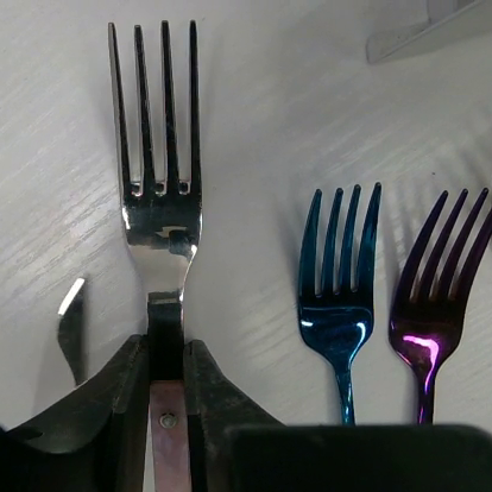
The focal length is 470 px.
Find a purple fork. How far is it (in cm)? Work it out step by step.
Position in the image: (436, 303)
Edges: (398, 284), (464, 306)
Size in the image = sqrt((464 - 398)^2 + (306 - 284)^2) = 70 px
Real size ≈ 2.3 cm
Depth = focal length * real size / size in the image = 470 * 2.3 / 70 = 15.4 cm
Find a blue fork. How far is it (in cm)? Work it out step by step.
Position in the image: (339, 310)
Edges: (297, 300), (372, 304)
Size in the image = sqrt((372 - 297)^2 + (304 - 300)^2) = 75 px
Real size ≈ 2.4 cm
Depth = focal length * real size / size in the image = 470 * 2.4 / 75 = 15.0 cm
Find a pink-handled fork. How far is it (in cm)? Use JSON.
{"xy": [159, 227], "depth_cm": 13.8}
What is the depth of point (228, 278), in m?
0.15
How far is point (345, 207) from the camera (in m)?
0.14
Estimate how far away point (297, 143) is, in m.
0.14
